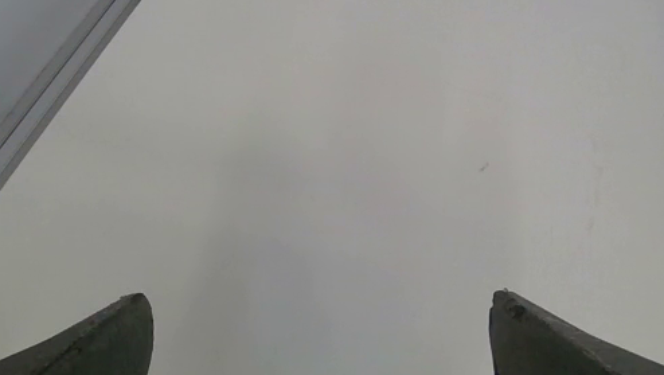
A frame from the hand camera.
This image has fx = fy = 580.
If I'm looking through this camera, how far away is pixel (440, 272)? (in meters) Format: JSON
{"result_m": 0.273}
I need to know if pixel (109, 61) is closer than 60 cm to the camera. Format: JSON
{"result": true}
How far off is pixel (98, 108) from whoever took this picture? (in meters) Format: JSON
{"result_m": 0.334}
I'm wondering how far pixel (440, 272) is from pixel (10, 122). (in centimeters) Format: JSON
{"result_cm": 28.8}
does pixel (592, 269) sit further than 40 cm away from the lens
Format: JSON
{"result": false}
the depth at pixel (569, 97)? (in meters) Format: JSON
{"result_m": 0.353}
